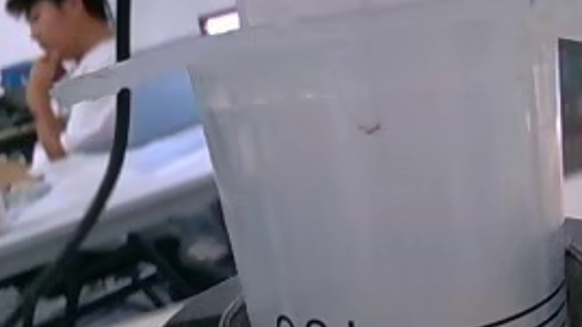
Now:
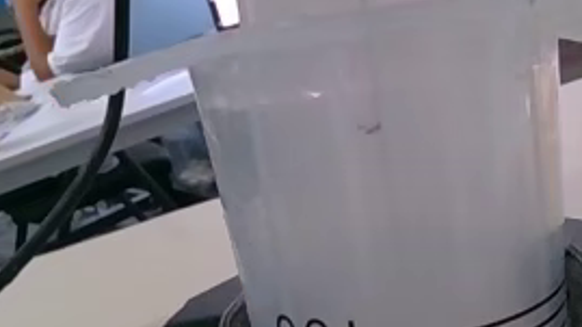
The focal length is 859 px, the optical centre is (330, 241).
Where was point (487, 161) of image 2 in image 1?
moved
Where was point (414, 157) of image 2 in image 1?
moved
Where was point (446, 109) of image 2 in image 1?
moved
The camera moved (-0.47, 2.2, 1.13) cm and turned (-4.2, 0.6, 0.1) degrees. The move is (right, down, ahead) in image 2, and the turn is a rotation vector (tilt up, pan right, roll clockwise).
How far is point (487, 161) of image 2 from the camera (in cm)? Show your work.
Match in image 1: it moved, so can't triangulate
Estimated depth ≈ 7.2 cm
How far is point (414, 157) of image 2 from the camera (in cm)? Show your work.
Match in image 1: it moved, so can't triangulate
Estimated depth ≈ 7.1 cm
